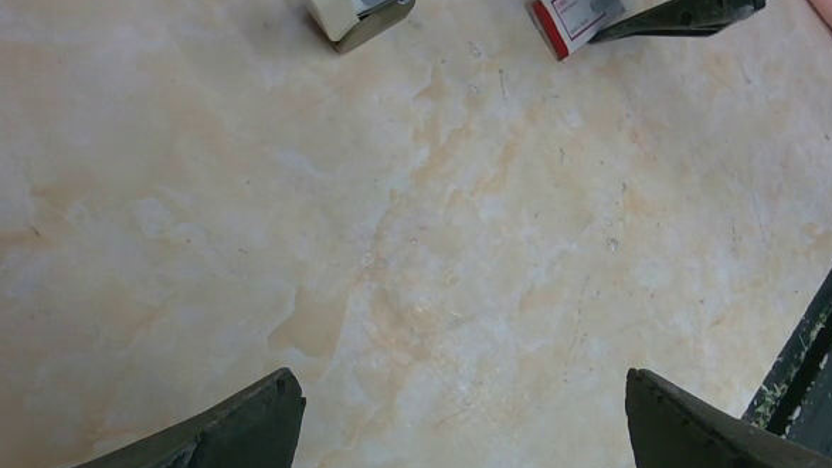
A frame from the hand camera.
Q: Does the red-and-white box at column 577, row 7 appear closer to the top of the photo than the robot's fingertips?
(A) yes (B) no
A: A
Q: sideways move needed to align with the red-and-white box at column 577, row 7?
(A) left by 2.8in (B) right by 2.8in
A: B
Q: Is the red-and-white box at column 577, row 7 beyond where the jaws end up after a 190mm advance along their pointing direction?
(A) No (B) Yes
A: B
